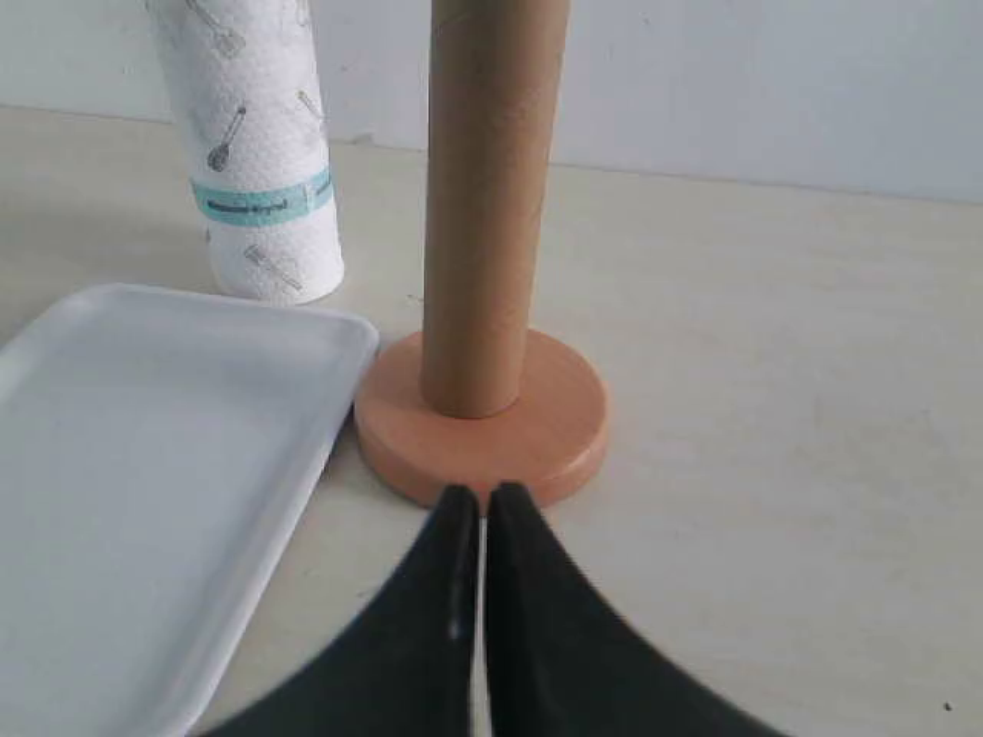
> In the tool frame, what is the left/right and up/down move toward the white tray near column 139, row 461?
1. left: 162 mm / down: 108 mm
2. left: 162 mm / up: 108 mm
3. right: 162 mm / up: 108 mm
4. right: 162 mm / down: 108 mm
1. left: 162 mm / down: 108 mm
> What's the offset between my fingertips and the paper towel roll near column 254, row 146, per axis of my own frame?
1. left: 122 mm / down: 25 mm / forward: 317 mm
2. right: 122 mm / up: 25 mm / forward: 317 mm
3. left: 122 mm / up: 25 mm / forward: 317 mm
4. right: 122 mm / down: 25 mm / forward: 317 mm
3. left: 122 mm / up: 25 mm / forward: 317 mm
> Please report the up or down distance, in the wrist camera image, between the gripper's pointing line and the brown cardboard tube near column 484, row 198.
up: 19 mm
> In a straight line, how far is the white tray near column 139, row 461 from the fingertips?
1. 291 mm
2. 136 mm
1. 291 mm
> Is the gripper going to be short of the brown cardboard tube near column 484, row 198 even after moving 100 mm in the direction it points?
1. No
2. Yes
2. Yes
